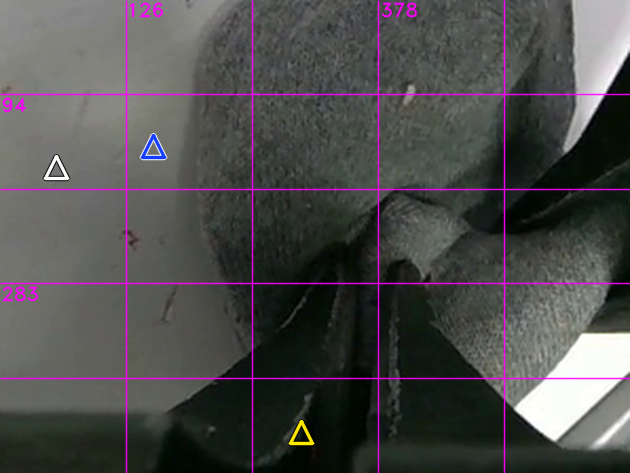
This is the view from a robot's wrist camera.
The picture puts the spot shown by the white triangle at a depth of 11.7 centimeters.
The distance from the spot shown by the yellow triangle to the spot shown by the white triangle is 5.9 centimeters.
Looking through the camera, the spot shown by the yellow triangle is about 7.7 centimeters away.
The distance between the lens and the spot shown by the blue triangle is 12.5 centimeters.
